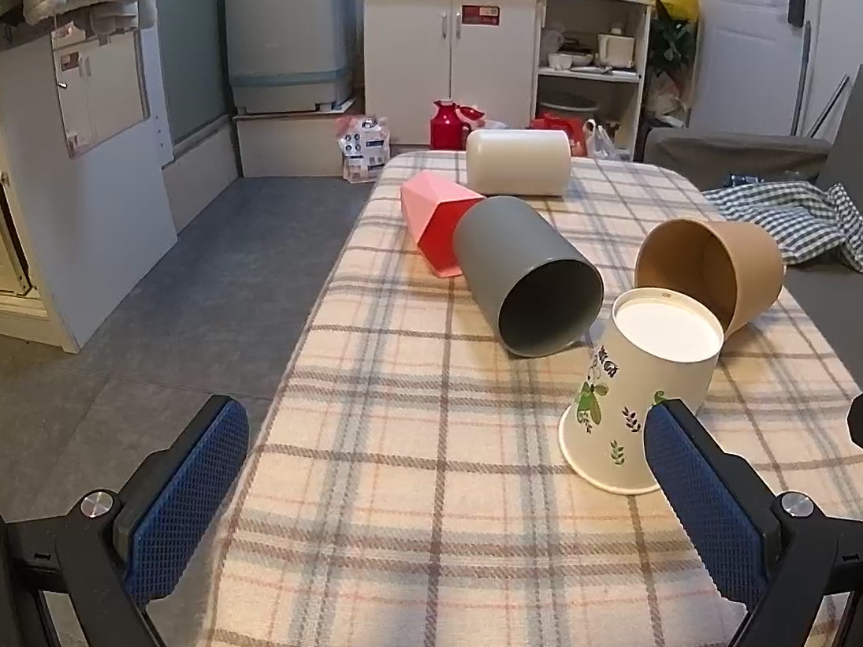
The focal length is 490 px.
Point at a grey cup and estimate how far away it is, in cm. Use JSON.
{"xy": [543, 295], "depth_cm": 32.6}
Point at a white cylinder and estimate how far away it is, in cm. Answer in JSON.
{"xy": [526, 163], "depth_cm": 47.4}
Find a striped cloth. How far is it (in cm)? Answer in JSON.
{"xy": [412, 540], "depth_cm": 18.6}
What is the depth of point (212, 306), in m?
1.18
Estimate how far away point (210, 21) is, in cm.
161.4
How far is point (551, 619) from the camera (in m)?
0.15
